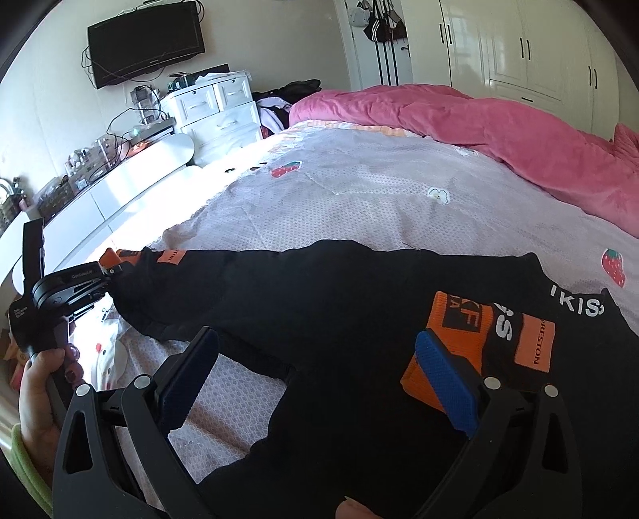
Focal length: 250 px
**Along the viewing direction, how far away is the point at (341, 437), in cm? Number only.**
11.2

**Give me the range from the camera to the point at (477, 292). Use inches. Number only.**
6.8

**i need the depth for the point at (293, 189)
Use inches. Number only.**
14.4

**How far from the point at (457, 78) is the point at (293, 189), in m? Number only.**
2.443

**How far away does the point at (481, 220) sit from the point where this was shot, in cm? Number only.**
25.3

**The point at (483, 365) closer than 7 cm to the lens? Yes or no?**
No

